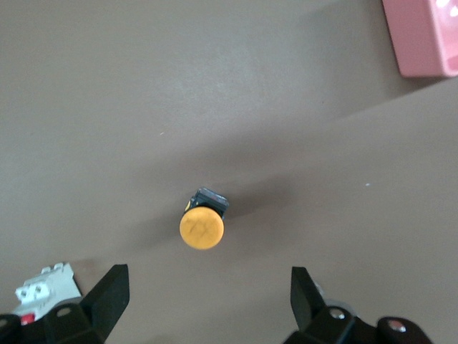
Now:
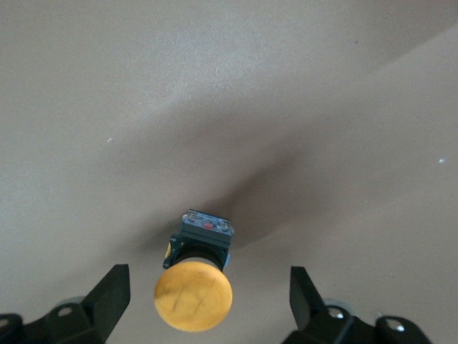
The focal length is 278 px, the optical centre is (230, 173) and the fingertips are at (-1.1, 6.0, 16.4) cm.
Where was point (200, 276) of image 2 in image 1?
[208, 215]
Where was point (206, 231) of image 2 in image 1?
[212, 200]
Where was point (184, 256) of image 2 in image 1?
[199, 207]
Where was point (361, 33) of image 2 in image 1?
[326, 97]
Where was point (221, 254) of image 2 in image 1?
[220, 213]
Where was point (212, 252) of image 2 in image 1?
[215, 209]
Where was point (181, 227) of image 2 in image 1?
[197, 194]
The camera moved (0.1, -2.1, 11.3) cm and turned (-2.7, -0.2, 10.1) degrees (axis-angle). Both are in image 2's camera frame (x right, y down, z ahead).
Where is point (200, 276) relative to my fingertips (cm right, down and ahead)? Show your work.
Same point in image 1: (208, 215)
Lens distortion: small
Without the rotation = (208, 215) rotated by (2.7, 0.2, -10.1) degrees = (216, 205)
Shift in y = 205 - 276 = -71 px
Pixels from centre = 205 - 173 = 32 px
Depth = (focal length * move down - pixels from centre * move ahead) / shift = (278 * (-2.1) - 32 * 11.3) / (-71) = (-583.8 - 361.6) / (-71) = -945.4 / (-71) = 13.3 cm
Right of the camera = (x - centre x) * depth / focal length = (200 - 230) * 13.3 / 278 = -1.4 cm
Down from the camera = (y - centre y) * depth / focal length = (276 - 173) * 13.3 / 278 = 4.9 cm
Offset = (right, down, depth) - fingertips = (-1.4, 4.9, 13.3) - (-1.1, 6.0, 16.4) = (-0.3, -1.1, -3.1) cm
If I closed now, would that point be between the fingertips? maybe
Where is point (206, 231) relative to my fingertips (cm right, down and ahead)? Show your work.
Same point in image 1: (212, 200)
Lens distortion: small
Without the rotation = (212, 200) rotated by (2.7, 0.2, -10.1) degrees = (217, 190)
Shift in y = 190 - 231 = -41 px
Pixels from centre = 190 - 173 = 17 px
Depth = (focal length * move down - pixels from centre * move ahead) / shift = (278 * (-2.1) - 17 * 11.3) / (-41) = (-583.8 - 192.1) / (-41) = -775.9 / (-41) = 18.9 cm
Right of the camera = (x - centre x) * depth / focal length = (206 - 230) * 18.9 / 278 = -1.6 cm
Down from the camera = (y - centre y) * depth / focal length = (231 - 173) * 18.9 / 278 = 3.9 cm
Offset = (right, down, depth) - fingertips = (-1.6, 3.9, 18.9) - (-1.1, 6.0, 16.4) = (-0.5, -2.1, 2.5) cm
If I closed now, would that point be between the fingertips? no
